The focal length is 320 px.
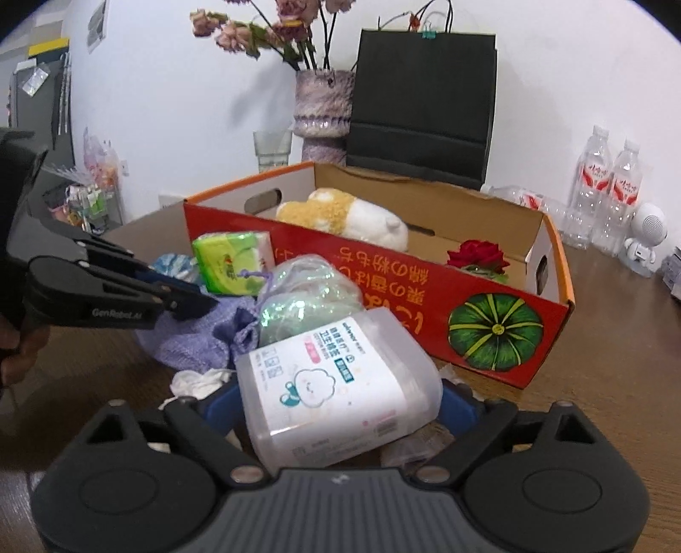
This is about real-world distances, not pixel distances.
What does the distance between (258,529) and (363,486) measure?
0.070 ft

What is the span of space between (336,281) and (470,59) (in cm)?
47.3

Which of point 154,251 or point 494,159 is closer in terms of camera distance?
point 154,251

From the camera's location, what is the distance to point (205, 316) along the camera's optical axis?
229 millimetres

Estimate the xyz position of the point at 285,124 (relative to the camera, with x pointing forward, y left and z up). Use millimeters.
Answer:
(720, 149, 477)

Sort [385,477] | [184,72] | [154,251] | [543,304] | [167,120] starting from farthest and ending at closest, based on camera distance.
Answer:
[167,120]
[184,72]
[154,251]
[543,304]
[385,477]

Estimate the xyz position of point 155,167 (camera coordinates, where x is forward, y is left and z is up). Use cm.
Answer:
(109.6, 80.4, 60.0)

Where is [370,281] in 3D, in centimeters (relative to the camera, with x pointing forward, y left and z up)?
(20.6, -1.8, 1.6)

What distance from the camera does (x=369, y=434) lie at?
0.122m

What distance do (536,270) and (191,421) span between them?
320mm

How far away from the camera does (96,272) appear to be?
0.143 m

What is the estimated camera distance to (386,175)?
0.393 m

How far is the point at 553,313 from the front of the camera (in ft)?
0.495

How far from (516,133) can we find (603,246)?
0.275m

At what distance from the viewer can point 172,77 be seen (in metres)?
0.806

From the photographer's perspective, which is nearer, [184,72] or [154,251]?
[154,251]

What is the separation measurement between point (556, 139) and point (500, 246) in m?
0.330

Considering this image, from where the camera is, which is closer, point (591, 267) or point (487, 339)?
point (487, 339)

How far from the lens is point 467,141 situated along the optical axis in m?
0.441

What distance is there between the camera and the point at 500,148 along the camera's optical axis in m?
0.510

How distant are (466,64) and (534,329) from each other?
18.29 inches

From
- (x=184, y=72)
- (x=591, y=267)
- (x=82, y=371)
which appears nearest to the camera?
(x=82, y=371)

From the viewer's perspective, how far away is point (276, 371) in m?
0.136
